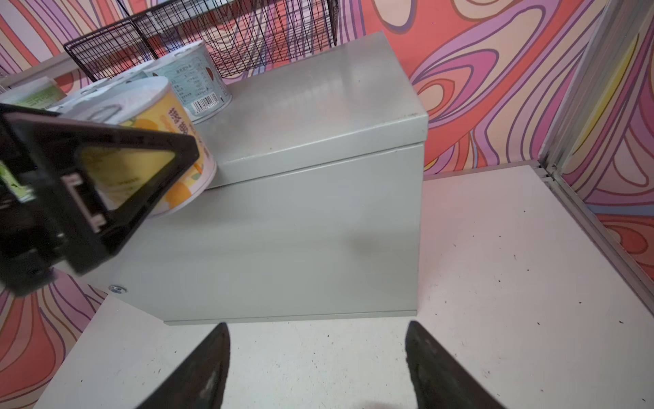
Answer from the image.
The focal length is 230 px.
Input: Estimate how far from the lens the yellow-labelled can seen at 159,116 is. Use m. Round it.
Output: 0.15 metres
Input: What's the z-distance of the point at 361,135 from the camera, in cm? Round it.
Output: 16 centimetres
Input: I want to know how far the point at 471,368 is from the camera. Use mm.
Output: 328 millimetres
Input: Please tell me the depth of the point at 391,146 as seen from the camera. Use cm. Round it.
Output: 17 centimetres
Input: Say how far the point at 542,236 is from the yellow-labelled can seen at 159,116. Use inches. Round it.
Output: 23 inches
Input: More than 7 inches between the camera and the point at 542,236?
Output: yep
